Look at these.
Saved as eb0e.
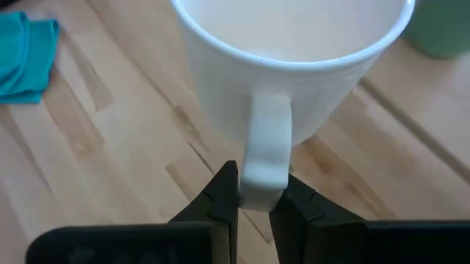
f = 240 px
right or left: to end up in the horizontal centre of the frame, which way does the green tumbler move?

left

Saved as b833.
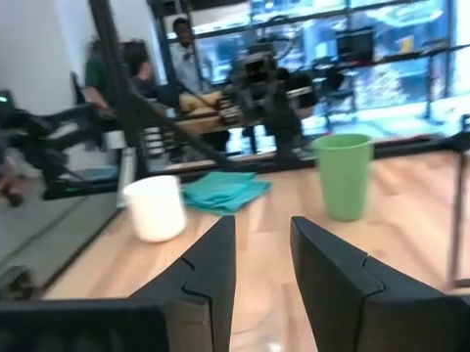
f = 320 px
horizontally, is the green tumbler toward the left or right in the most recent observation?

right

